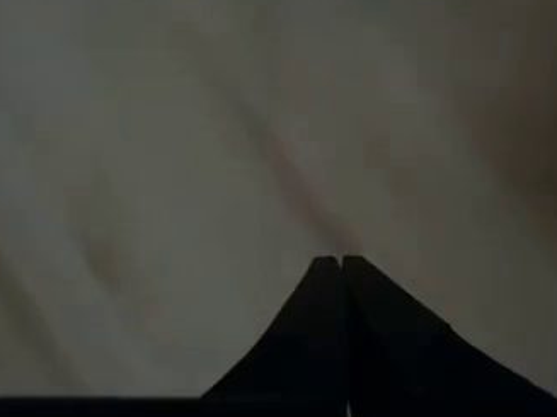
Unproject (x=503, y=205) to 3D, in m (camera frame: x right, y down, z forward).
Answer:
(0.059, -0.001, 0.144)

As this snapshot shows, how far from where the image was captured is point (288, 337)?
0.07 metres

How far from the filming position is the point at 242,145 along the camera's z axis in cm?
17.3

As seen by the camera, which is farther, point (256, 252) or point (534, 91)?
point (256, 252)

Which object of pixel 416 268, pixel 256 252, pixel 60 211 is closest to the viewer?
pixel 416 268

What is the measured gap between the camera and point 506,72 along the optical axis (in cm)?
13.6

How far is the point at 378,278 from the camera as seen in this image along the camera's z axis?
91mm

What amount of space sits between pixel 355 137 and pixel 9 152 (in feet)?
0.47

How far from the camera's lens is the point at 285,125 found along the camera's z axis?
0.544 ft

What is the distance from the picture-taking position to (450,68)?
14.2 centimetres

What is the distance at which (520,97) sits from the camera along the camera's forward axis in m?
0.14

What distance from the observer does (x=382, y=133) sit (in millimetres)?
154

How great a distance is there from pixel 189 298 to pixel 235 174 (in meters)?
0.05

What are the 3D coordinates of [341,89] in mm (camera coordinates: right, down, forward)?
(18, -34, 156)

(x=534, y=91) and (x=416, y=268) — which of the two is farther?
(x=416, y=268)

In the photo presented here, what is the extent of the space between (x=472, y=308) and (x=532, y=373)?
23mm

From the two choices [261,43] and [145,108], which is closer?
[261,43]

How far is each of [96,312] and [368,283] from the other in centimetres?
15.8

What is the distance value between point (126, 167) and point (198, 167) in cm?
3.0

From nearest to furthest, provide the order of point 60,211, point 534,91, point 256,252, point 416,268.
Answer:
point 534,91, point 416,268, point 256,252, point 60,211

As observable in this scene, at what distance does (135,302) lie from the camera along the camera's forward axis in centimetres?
20.8

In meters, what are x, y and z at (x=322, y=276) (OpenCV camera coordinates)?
(0.007, 0.011, 0.091)

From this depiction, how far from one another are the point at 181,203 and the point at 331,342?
0.13 m
